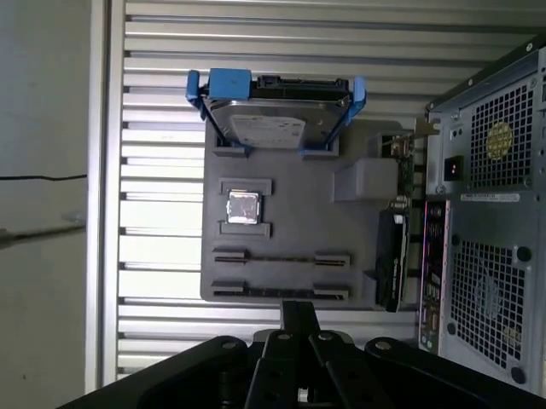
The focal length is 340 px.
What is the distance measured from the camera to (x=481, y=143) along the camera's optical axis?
0.988ft

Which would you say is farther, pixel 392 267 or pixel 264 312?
pixel 264 312

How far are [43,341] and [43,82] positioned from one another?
3.009 ft

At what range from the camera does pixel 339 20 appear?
0.373 m

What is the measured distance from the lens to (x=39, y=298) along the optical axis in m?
1.172

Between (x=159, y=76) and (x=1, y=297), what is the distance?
48.84 inches

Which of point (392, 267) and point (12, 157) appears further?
point (12, 157)

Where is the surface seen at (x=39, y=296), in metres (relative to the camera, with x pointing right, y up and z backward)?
(-0.821, -0.313, -1.171)

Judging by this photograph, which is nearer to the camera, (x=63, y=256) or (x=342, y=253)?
(x=342, y=253)

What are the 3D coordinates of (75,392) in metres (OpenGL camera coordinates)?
(-0.703, -0.655, -1.183)

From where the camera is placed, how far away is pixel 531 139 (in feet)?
0.777

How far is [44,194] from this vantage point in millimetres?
1187

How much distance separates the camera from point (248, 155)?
366mm

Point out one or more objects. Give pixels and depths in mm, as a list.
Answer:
- expansion card [394,256]: 299 mm
- ram [281,292]: 367 mm

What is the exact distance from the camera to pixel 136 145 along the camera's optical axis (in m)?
0.375

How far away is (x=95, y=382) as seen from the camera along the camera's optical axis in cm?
37.7

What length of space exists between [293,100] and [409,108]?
0.211 meters

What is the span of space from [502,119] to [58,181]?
1.318 metres
